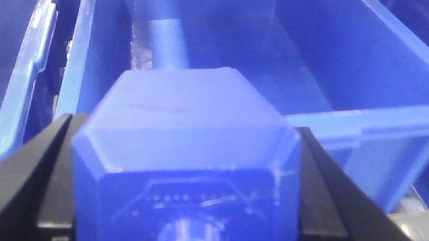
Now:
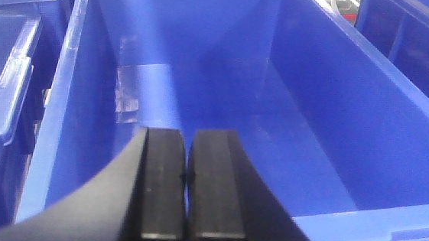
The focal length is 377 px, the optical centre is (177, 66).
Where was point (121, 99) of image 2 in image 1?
[136, 50]
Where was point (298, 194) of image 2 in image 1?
hidden
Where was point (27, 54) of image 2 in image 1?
[52, 1]
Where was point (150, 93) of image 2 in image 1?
[162, 45]
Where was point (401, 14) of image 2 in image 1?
out of view
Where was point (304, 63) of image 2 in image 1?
[305, 12]
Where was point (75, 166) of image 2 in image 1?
[98, 93]
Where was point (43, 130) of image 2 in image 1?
[71, 57]
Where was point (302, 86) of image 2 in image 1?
[303, 34]
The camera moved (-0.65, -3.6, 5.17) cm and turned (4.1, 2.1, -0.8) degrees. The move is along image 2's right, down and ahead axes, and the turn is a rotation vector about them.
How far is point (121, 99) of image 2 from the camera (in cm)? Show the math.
Same point in image 1: (136, 50)
Lens distortion: small
Without the rotation = (136, 50) rotated by (-4.1, -2.1, 0.8) degrees = (122, 76)
Parallax in y = 76 - 99 = -23 px
Pixels from centre = 76 - 66 = 10 px
Depth = (focal length * move down - pixels from centre * move ahead) / parallax = (377 * (-3.6) - 10 * 5.17) / (-23) = (-1357.2 - 51.7) / (-23) = -1408.9 / (-23) = 61.3 cm
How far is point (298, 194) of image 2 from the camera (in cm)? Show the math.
Same point in image 1: hidden, so can't triangulate
Depth ~ 46.2 cm
